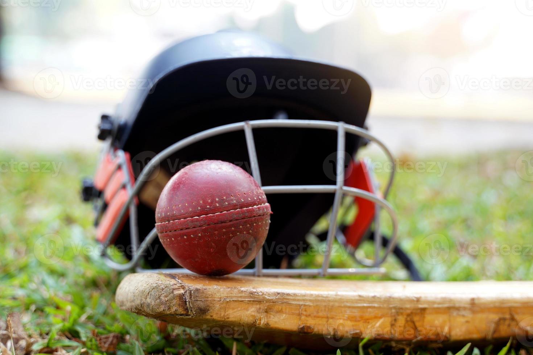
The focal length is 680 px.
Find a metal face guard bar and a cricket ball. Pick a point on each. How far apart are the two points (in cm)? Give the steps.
Metal face guard bar: pixel (268, 189), depth: about 47.5 cm
Cricket ball: pixel (212, 217), depth: about 41.6 cm
Offset in the image plane: about 3.8 cm
Depth offset = 47.5 - 41.6 = 5.9 cm
Total distance = sqrt(offset in the image plane^2 + depth offset^2) = sqrt(3.8^2 + 5.9^2) = 7.0 cm
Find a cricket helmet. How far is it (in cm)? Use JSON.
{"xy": [213, 126], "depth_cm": 57.0}
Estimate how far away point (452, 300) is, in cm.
45.7
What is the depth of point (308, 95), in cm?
52.8
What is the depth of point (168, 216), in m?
0.425
